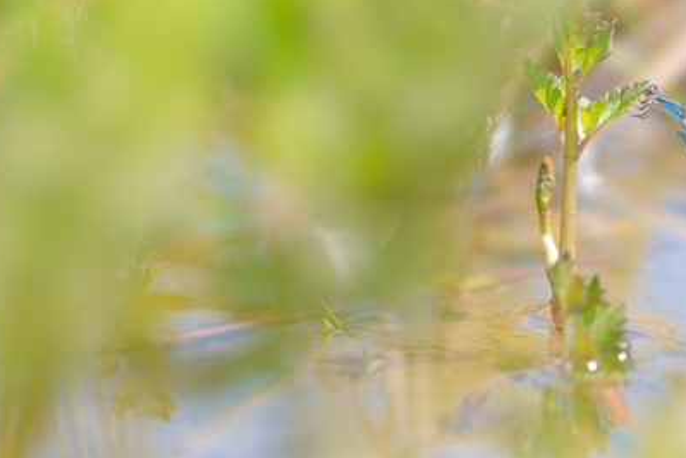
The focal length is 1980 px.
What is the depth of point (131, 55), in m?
0.174
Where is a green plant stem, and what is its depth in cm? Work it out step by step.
Pixel: (569, 162)
Endpoints: (559, 298), (569, 45)
Span in pixels = sqrt((569 - 559)^2 + (298 - 45)^2) = 253 px
True span ≈ 3.2 cm
Distance from the camera = focal length * true span / span in pixels = 1980 * 3.2 / 253 = 25.0 cm
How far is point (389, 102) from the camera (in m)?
0.220
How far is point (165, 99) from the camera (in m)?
0.174
